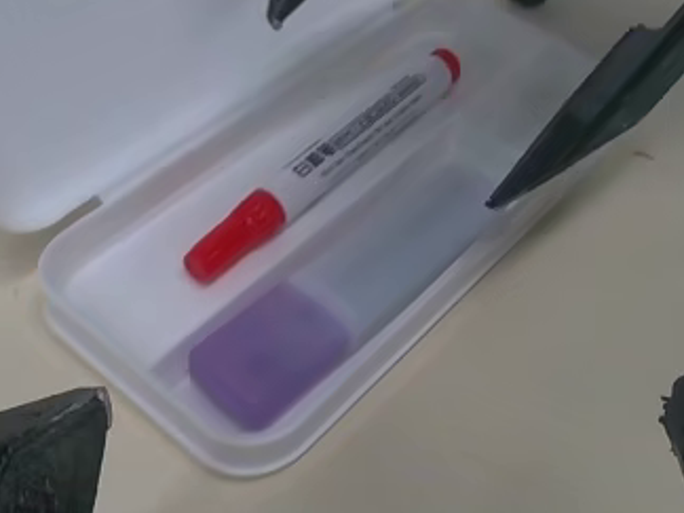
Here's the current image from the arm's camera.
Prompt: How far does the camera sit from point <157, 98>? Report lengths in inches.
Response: 9.9 in

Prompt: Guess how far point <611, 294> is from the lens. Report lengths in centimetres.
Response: 25.6 cm

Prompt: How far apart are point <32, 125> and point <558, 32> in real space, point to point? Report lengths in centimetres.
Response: 21.1 cm

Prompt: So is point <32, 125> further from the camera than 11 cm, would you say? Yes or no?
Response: Yes

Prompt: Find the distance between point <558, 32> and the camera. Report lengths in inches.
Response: 13.5 in

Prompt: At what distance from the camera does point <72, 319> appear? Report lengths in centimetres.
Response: 22.3 cm

